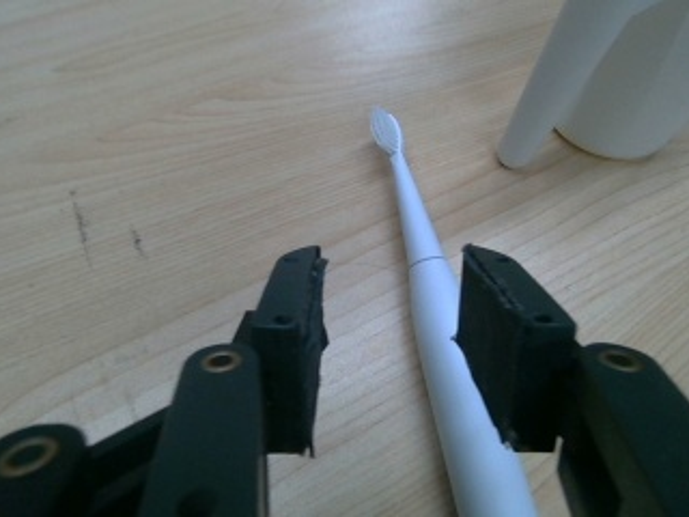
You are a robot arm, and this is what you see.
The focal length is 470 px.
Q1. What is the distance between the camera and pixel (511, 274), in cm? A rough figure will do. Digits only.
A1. 9

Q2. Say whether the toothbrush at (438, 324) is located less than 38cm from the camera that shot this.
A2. Yes.

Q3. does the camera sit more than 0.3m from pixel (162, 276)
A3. No.

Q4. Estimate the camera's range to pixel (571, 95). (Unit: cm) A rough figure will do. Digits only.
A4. 18

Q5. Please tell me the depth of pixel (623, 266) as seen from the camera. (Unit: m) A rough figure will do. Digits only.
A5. 0.21

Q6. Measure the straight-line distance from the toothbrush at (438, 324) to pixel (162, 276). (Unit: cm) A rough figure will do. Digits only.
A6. 11

